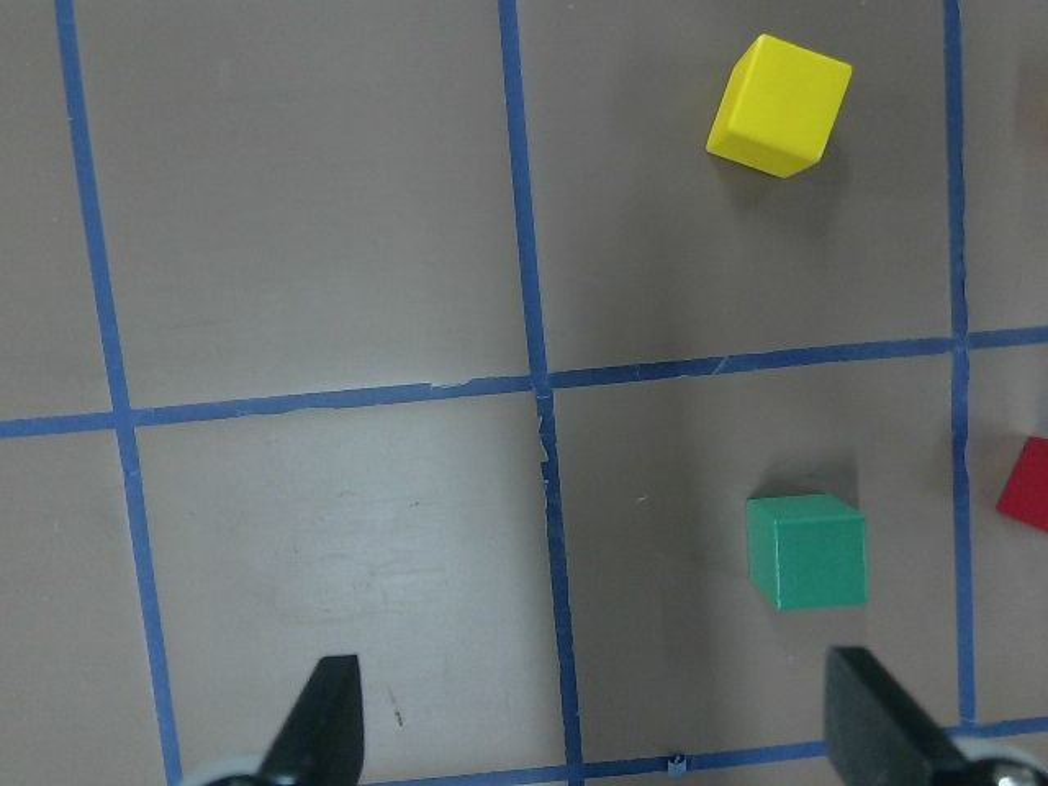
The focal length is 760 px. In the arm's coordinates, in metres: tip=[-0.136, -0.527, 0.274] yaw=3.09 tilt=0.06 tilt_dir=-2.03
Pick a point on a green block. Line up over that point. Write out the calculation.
Green block: at (806, 539)
Going straight down, the gripper lands at: (543, 466)
Offset right in the image ≈ 0.135 m
Offset up in the image ≈ -0.034 m
Image right, in the arm's axes = (cos(yaw), sin(yaw)) = (cos(3.09), sin(3.09)) = (-0.999, 0.052)
Image up, in the arm's axes = (-sin(yaw), cos(yaw)) = (-0.052, -0.999)
Move = offset right · image right + offset up · image up = 0.135 · (-0.999, 0.052) + (-0.034) · (-0.052, -0.999) = (-0.133, 0.041) m
Goal = tip + move = (-0.136, -0.527) + (-0.133, 0.041) = (-0.269, -0.486) m
Length of the move = √((-0.133)² + 0.041²) = 0.139 m
Lined up before moving (within 0.02 m)? 0.139 ≥ 0.02, so no
